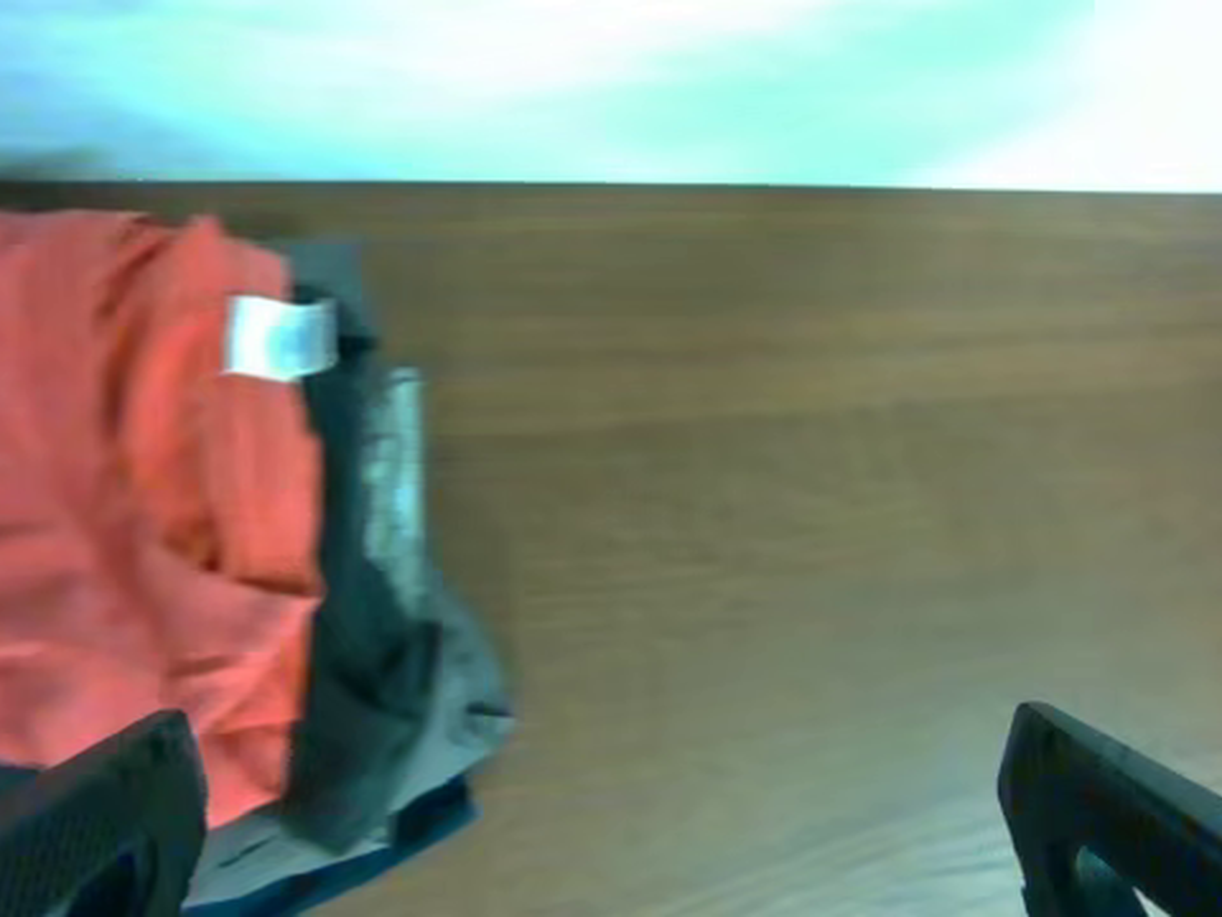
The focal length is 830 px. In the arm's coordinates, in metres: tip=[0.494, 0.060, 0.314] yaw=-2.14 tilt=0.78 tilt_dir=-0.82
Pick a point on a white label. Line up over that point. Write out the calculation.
White label: pixel (281, 332)
Spot straight below the gripper: (451, 717)
Offset right in the picture ≈ -0.076 m
Offset up in the picture ≈ 0.137 m
Picture right, in the arm's axes = (cos(yaw), sin(yaw)) = (cos(-2.14), sin(-2.14)) = (-0.539, -0.842)
Picture up, in the arm's axes = (-sin(yaw), cos(yaw)) = (0.842, -0.539)
Move = offset right * picture right + offset up * picture up = -0.076 * (-0.539, -0.842) + 0.137 * (0.842, -0.539) = (0.156, -0.010) m
Goal = tip + move = (0.494, 0.060) + (0.156, -0.010) = (0.650, 0.050) m
Length of the move = sqrt(0.156^2 + (-0.010)^2) = 0.156 m
Lined up already (within 0.02 m)? 0.156 >= 0.02, so no
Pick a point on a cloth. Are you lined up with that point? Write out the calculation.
Cloth: pixel (54, 492)
Spot straight below the gripper: (451, 717)
Offset right in the picture ≈ -0.143 m
Offset up in the picture ≈ 0.073 m
Picture right, in the arm's axes = (cos(yaw), sin(yaw)) = (cos(-2.14), sin(-2.14)) = (-0.539, -0.842)
Picture up, in the arm's axes = (-sin(yaw), cos(yaw)) = (0.842, -0.539)
Move = offset right * picture right + offset up * picture up = -0.143 * (-0.539, -0.842) + 0.073 * (0.842, -0.539) = (0.139, 0.081) m
Goal = tip + move = (0.494, 0.060) + (0.139, 0.081) = (0.633, 0.141) m
Length of the move = sqrt(0.139^2 + 0.081^2) = 0.161 m
Lined up (within 0.02 m)? 0.161 >= 0.02, so no
